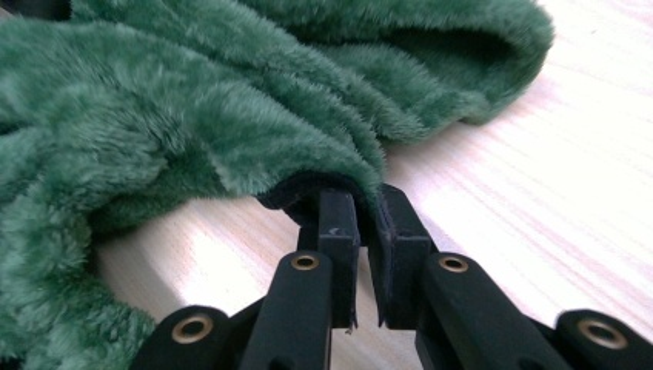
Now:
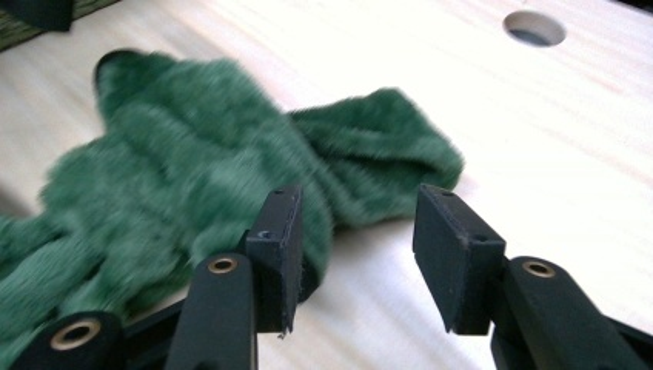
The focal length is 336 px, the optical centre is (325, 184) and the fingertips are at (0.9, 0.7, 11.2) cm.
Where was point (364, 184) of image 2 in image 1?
[413, 80]
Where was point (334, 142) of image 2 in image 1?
[367, 9]
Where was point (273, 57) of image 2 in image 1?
out of view
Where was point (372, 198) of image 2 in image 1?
[427, 102]
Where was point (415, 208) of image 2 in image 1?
[483, 109]
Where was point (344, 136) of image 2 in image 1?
[379, 0]
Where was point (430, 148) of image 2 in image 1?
[506, 10]
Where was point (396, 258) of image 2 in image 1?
[457, 174]
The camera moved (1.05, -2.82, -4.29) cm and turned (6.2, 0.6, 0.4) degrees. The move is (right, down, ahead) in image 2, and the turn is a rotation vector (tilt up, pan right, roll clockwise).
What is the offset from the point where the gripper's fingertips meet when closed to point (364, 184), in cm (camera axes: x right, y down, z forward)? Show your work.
Match in image 1: (413, 80)
Lens distortion: small
Without the rotation = (413, 80) rotated by (-6.2, -0.6, -0.4) degrees = (406, 118)
Disparity in y = 118 - 184 = -66 px
Pixels from centre = 118 - 184 = -66 px
Depth = (focal length × move down - pixels from centre × move ahead) / disparity = (336 × (-2.82) - (-66) × (-4.29)) / (-66) = (-947.52 - 283.14) / (-66) = -1230.66 / (-66) = 18.6 cm
Right of the camera = (x - centre x) × depth / focal length = (364 - 325) × 18.6 / 336 = 2.2 cm
Down from the camera = (y - centre y) × depth / focal length = (184 - 184) × 18.6 / 336 = 0.0 cm
From the fingertips = (right, down, depth) - fingertips = (2.2, 0.0, 18.6) - (0.9, 0.7, 11.2) = (1.3, -0.7, 7.4) cm
If I closed now, would that point be between the fingertips? no
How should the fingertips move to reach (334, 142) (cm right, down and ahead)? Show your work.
Match in image 1: (367, 9)
Lens distortion: small
Without the rotation = (367, 9) rotated by (-6.2, -0.6, -0.4) degrees = (360, 53)
Disparity in y = 53 - 142 = -89 px
Pixels from centre = 53 - 184 = -131 px
Depth = (focal length × move down - pixels from centre × move ahead) / disparity = (336 × (-2.82) - (-131) × (-4.29)) / (-89) = (-947.52 - 561.99) / (-89) = -1509.51 / (-89) = 17.0 cm
Right of the camera = (x - centre x) × depth / focal length = (334 - 325) × 17.0 / 336 = 0.5 cm
Down from the camera = (y - centre y) × depth / focal length = (142 - 184) × 17.0 / 336 = -2.1 cm
From the fingertips = (right, down, depth) - fingertips = (0.5, -2.1, 17.0) - (0.9, 0.7, 11.2) = (-0.4, -2.8, 5.8) cm
If I closed now, would that point be between the fingertips? no
